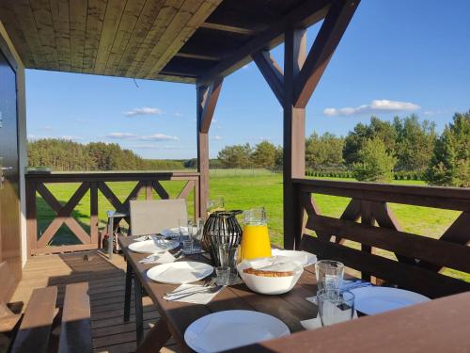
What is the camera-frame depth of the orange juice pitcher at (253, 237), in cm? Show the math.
Edges: (251, 208), (256, 258)
Real size parallel to the image plane: about 18.8 cm
Size in the image = sqrt((256 - 251)^2 + (258 - 208)^2) = 50 px
Focal length: about 340 px
Depth = focal length * real size / size in the image = 340 * 18.8 / 50 = 127.8 cm
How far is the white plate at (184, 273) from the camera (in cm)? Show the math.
Edges: (146, 274), (213, 271)
Real size parallel to the image plane: about 26.0 cm
Size in the image = sqrt((213 - 146)^2 + (274 - 271)^2) = 67 px
Depth = focal length * real size / size in the image = 340 * 26.0 / 67 = 131.9 cm
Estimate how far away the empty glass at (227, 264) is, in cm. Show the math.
Edges: (225, 243), (228, 285)
Real size parallel to the image plane: about 15.9 cm
Size in the image = sqrt((228 - 225)^2 + (285 - 243)^2) = 42 px
Depth = focal length * real size / size in the image = 340 * 15.9 / 42 = 128.7 cm
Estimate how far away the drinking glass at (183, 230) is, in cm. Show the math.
Edges: (181, 219), (183, 243)
Real size parallel to the image plane: about 13.2 cm
Size in the image = sqrt((183 - 181)^2 + (243 - 219)^2) = 24 px
Depth = focal length * real size / size in the image = 340 * 13.2 / 24 = 187.0 cm
